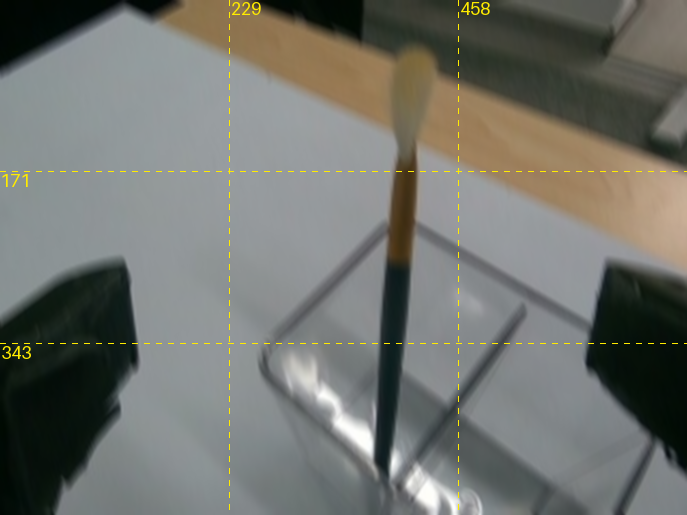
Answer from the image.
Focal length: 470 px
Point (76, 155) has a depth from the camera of 31.2 cm.
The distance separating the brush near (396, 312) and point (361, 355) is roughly 5.0 cm.
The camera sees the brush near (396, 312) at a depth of 14.0 cm.
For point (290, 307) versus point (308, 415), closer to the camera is point (308, 415).
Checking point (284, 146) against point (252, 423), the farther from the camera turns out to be point (284, 146).
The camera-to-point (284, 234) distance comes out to 26.6 cm.
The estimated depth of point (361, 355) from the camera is 18.4 cm.
